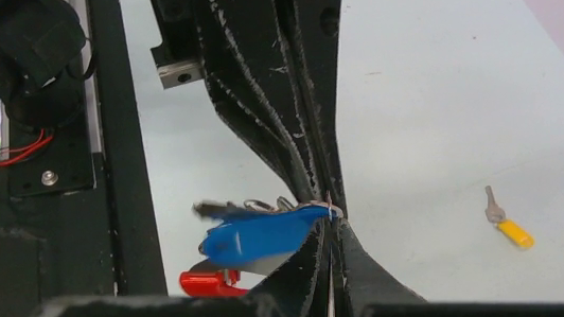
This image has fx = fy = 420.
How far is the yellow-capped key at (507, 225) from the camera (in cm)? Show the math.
Actual size ≈ 7.1 cm
Opposite edges: (488, 202), (526, 248)
Size in pixels = √((526 − 488)² + (248 − 202)²) = 60 px
Depth = focal length × actual size / size in pixels = 420 × 7.1 / 60 = 49.7 cm
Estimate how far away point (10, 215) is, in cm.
37.9
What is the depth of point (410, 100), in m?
0.574
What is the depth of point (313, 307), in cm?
7.3
